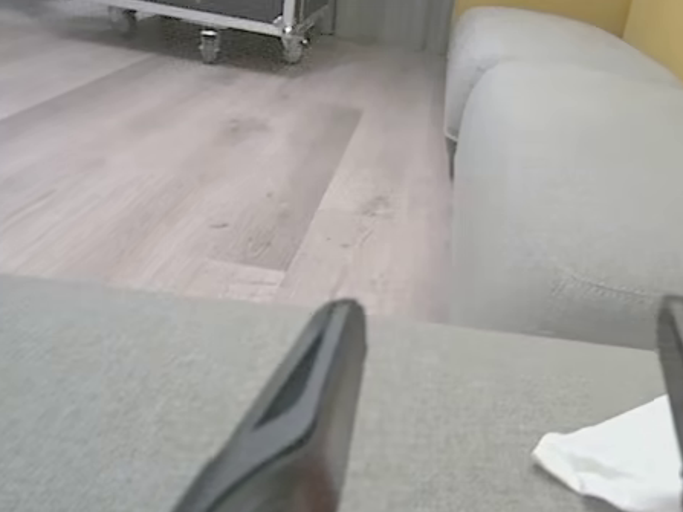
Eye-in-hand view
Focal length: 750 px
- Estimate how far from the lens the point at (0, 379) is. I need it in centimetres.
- Its depth is about 33.0 cm.
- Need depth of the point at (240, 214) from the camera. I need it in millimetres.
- The camera is 1466 mm from the point at (240, 214).
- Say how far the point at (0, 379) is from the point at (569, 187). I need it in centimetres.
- Around 56.2 cm.
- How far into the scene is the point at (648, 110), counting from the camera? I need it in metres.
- The camera is 1.125 m from the point at (648, 110).
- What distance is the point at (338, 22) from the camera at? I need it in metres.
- It's 3.577 m away.
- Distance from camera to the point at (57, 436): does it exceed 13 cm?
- Yes
